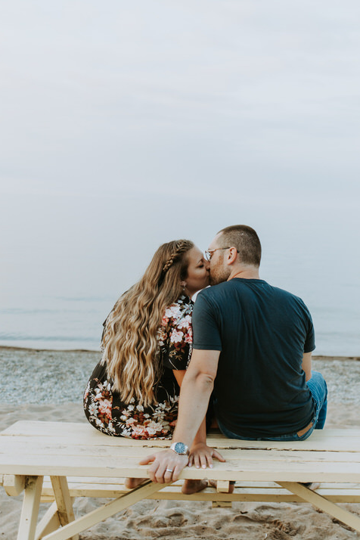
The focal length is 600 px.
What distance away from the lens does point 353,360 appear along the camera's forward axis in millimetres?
11893

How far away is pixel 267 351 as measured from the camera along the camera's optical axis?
9.50ft

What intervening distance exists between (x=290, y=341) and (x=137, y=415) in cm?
87

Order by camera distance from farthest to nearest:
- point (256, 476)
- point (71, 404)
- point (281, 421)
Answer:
point (71, 404), point (281, 421), point (256, 476)

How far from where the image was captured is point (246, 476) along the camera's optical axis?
2.53 meters

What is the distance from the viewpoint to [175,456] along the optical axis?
262cm

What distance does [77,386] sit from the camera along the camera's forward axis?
8794 millimetres

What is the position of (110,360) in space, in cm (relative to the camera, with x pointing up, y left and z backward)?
(-46, 35, -306)

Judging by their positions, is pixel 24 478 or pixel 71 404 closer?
pixel 24 478

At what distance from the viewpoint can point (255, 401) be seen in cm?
298

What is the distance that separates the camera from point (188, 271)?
10.4ft

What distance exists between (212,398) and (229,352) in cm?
44

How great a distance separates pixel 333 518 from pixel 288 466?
2033 millimetres

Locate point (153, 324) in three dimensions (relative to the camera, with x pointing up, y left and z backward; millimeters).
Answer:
(-265, 130, -2946)

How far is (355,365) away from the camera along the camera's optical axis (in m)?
11.1

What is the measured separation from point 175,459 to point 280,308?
0.87 m

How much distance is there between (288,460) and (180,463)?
0.49 m

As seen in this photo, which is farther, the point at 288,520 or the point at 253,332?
the point at 288,520

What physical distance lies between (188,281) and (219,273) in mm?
169

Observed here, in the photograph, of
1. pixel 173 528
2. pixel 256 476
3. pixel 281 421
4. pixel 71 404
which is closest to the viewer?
pixel 256 476

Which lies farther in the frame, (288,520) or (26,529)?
(288,520)

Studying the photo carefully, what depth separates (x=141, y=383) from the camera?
9.81ft

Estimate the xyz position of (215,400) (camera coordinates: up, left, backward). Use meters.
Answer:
(-0.69, -0.19, -3.16)
